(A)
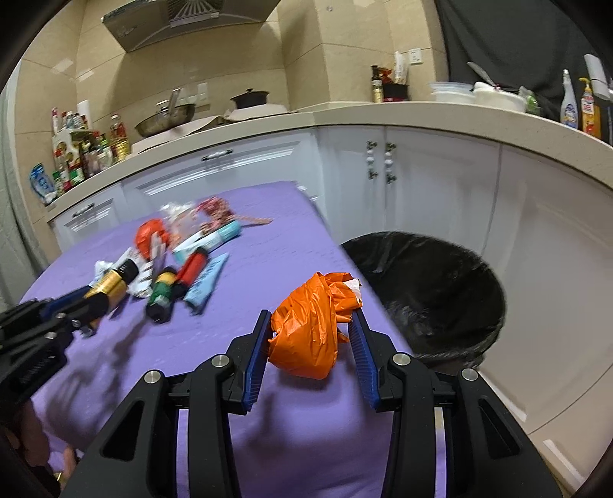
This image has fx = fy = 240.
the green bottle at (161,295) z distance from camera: 18 centimetres
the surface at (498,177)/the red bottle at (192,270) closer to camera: The red bottle at (192,270)
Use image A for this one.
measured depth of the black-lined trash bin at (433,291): 39 centimetres
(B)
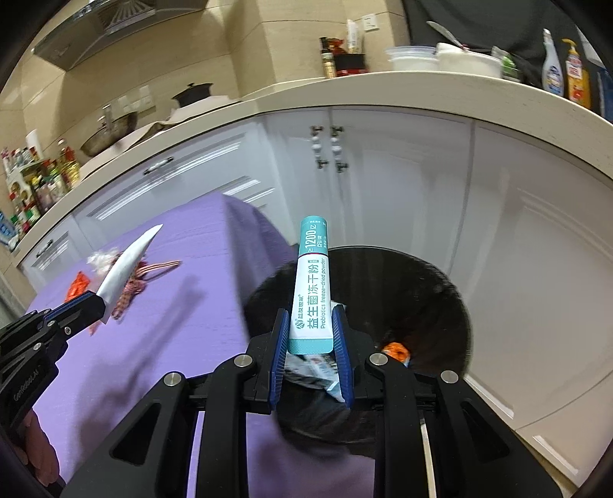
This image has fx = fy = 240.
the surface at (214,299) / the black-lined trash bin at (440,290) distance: 26 centimetres
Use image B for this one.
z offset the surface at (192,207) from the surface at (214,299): 20 centimetres
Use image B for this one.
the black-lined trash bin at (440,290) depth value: 26 centimetres
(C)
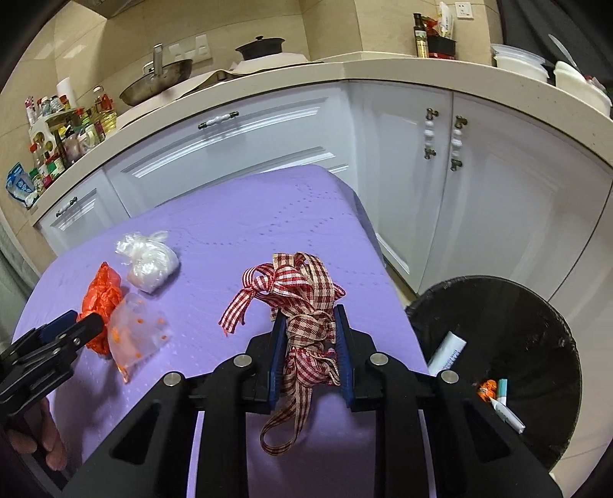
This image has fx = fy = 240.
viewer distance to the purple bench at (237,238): 23 centimetres
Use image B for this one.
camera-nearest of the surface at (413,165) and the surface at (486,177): The surface at (486,177)
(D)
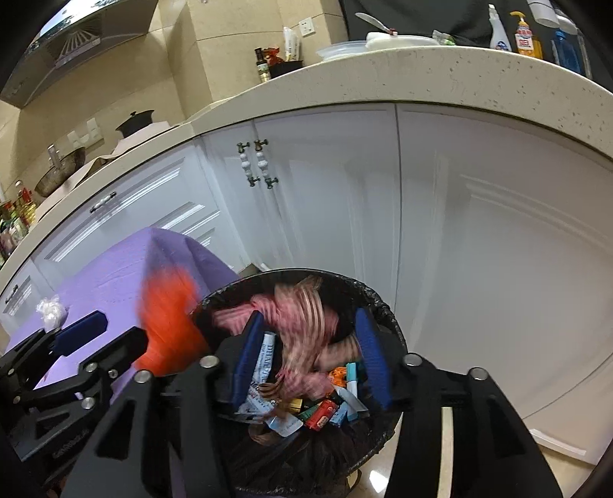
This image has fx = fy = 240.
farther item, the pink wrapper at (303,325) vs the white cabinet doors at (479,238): The pink wrapper
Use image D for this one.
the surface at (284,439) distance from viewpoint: 24 centimetres
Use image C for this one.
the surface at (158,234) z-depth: 21 centimetres
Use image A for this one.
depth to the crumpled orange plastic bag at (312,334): 10 centimetres
